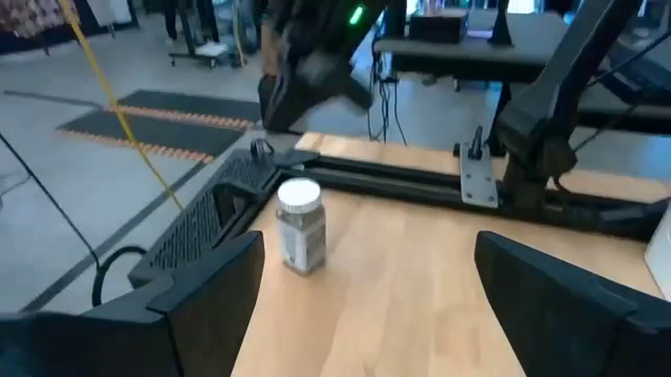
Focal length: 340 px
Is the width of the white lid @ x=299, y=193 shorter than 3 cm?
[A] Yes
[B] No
[B]
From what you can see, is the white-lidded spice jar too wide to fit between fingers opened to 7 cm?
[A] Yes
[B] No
[B]
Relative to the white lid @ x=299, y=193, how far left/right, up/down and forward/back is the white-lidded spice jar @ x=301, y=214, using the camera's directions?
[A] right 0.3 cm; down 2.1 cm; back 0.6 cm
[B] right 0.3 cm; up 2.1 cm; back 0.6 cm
[A]
